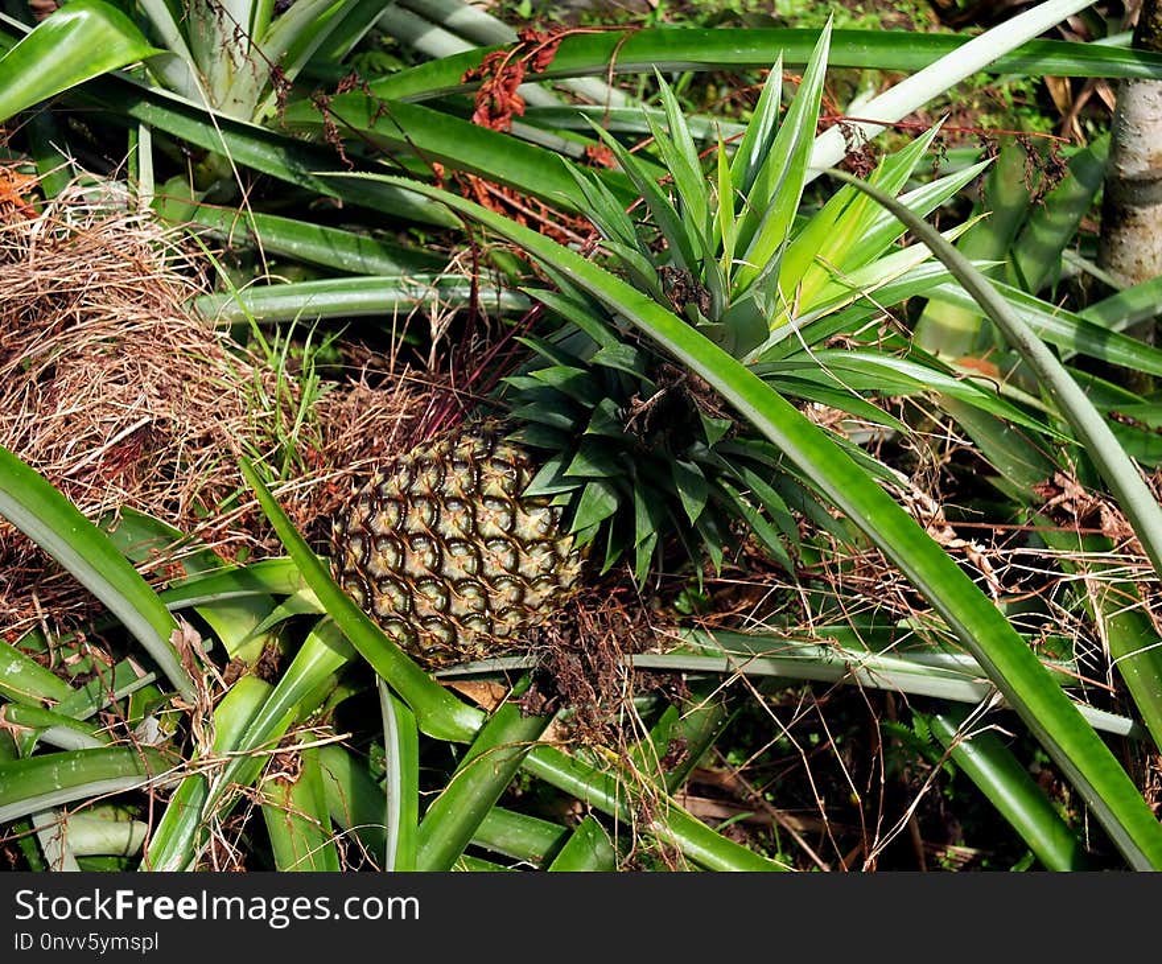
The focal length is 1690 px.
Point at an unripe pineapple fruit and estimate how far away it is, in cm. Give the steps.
Location: (454, 548)
Endpoints: (338, 522), (576, 577)
Size in the image = √((576 − 338)² + (577 − 522)²) = 244 px
True size ≈ 13.0 cm
Depth = focal length × true size / size in the image = 1690 × 13.0 / 244 = 90.0 cm
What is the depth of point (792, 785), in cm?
109.6
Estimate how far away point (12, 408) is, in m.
1.00
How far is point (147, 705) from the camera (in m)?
0.93
